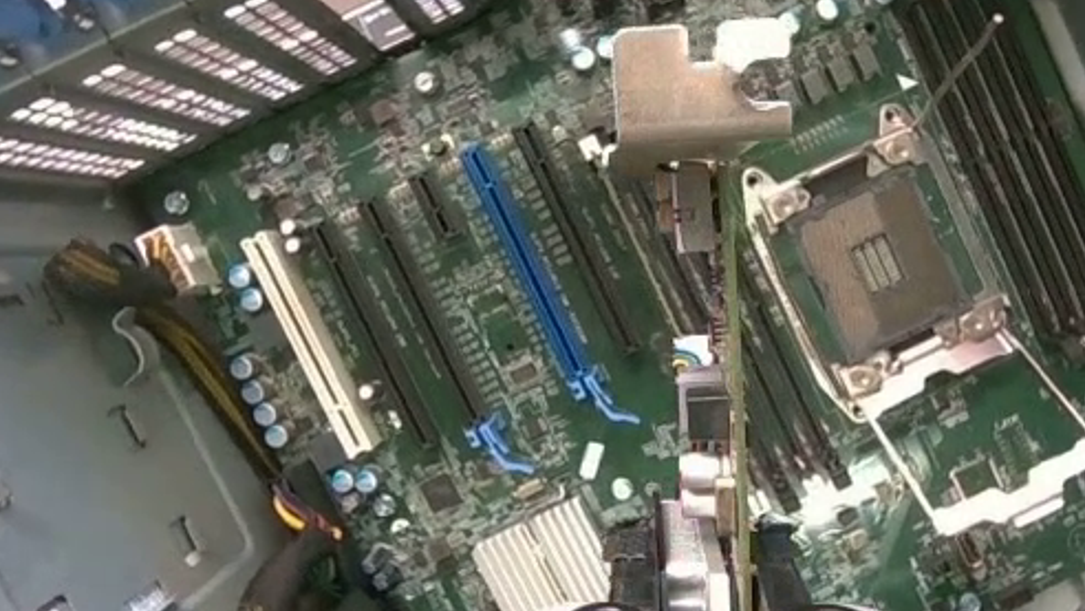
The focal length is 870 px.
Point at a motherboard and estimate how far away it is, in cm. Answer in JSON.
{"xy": [499, 301], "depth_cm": 31.8}
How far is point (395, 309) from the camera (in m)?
0.317
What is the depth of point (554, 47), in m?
0.314
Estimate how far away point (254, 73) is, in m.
0.267
